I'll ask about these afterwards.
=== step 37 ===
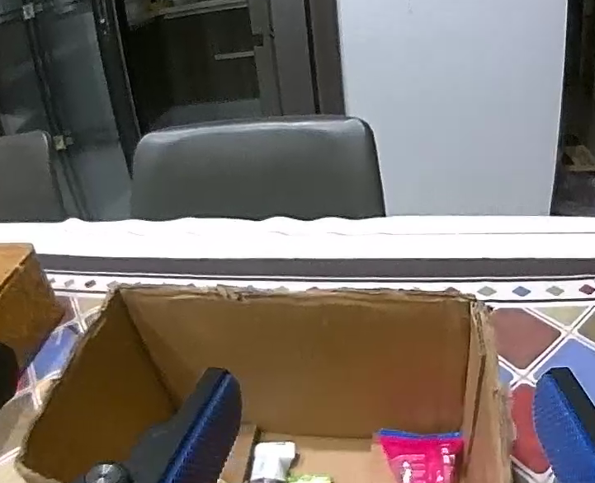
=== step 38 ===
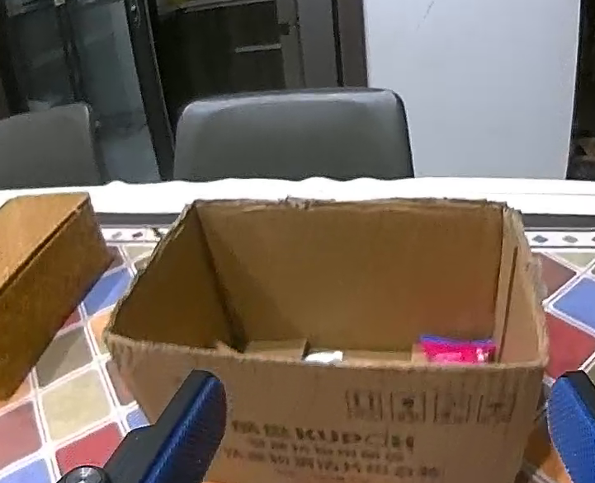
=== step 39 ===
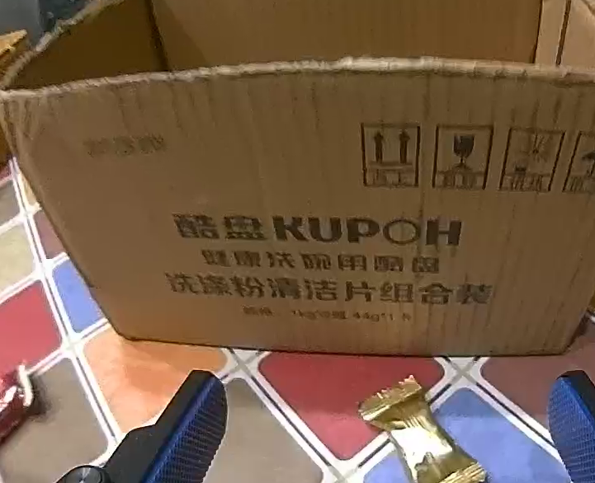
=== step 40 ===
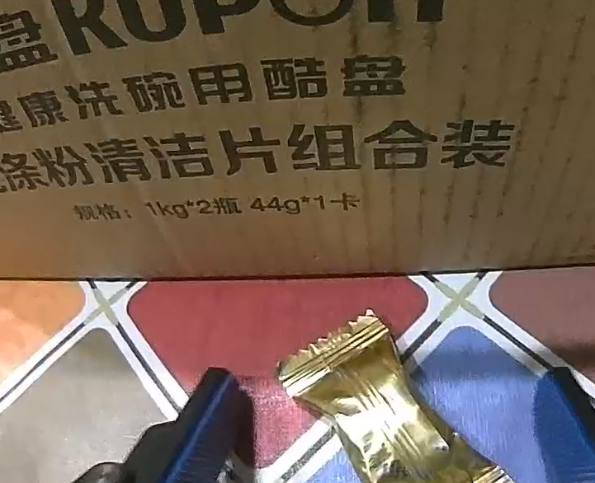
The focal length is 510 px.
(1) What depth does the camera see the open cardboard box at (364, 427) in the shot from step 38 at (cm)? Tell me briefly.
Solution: About 25.4 centimeters.
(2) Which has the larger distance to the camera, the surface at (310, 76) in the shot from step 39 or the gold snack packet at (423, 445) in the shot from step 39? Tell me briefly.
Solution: The gold snack packet at (423, 445) in the shot from step 39, I'd say.
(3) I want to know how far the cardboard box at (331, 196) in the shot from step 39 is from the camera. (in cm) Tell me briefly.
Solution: Depth: 16.7 centimeters.
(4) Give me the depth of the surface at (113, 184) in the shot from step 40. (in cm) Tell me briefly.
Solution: That's 11.4 centimeters.
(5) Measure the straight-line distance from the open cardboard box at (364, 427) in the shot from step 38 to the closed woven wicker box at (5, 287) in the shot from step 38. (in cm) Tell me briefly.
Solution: approx 38.0 centimeters
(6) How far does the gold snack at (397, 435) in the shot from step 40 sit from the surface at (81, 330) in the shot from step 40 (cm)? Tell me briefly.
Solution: Somewhere around 10.0 centimeters.
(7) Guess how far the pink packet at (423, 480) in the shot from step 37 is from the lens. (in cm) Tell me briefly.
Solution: It's 28.9 centimeters away.
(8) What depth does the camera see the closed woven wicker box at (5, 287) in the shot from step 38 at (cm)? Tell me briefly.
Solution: 44.4 centimeters from the camera.
